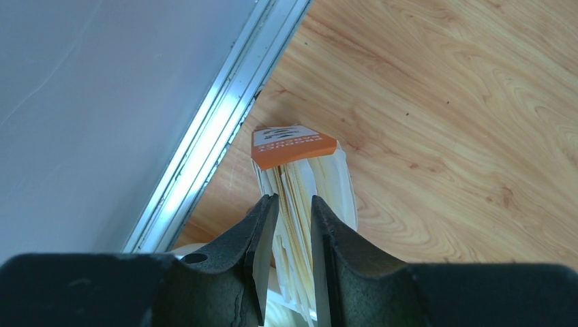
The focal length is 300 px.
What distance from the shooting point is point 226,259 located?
0.071 m

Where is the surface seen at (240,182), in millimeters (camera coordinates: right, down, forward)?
(-57, 18, 312)

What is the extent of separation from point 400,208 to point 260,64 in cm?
21.5

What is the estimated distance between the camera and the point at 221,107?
1.058 ft

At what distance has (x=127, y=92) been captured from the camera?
6.80 inches

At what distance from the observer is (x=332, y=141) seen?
0.173 m

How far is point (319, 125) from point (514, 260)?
27.9 cm

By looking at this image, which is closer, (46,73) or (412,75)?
(46,73)

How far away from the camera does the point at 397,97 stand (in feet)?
0.983

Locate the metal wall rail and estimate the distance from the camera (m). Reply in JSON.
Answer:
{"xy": [205, 143], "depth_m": 0.328}

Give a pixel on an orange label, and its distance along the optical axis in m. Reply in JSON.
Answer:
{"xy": [292, 144], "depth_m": 0.179}

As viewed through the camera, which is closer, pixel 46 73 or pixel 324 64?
pixel 46 73

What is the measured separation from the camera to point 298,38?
0.286 meters

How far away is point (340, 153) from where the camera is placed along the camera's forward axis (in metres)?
0.179

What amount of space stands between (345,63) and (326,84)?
28 mm

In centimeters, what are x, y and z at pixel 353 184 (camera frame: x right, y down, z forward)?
(6.3, 2.0, 31.6)

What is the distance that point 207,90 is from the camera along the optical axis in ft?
1.075

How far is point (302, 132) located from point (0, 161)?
15.9cm

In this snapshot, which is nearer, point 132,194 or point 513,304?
point 513,304
